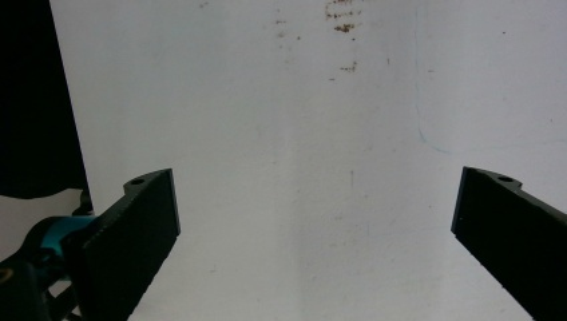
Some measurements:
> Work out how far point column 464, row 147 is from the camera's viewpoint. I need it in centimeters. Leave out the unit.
26.6
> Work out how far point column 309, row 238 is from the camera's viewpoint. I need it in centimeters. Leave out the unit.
27.5
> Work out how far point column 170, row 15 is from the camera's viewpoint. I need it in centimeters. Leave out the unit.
24.0
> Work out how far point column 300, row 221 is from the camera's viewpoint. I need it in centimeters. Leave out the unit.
27.2
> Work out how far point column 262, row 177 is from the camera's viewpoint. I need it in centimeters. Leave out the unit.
26.5
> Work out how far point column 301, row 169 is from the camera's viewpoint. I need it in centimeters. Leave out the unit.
26.5
